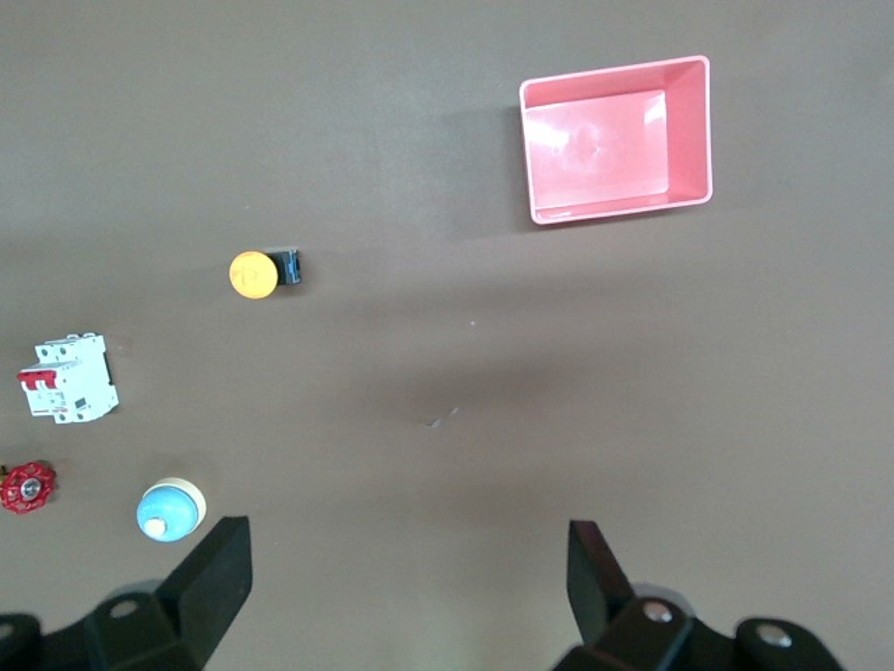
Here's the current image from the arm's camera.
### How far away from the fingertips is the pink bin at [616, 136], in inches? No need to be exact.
about 17in

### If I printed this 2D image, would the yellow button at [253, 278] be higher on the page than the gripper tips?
yes

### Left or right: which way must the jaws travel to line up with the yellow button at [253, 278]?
left

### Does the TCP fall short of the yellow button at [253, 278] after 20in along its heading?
no

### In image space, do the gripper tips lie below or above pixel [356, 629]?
above

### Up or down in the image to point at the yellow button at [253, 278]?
up

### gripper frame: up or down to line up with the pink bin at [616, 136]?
up

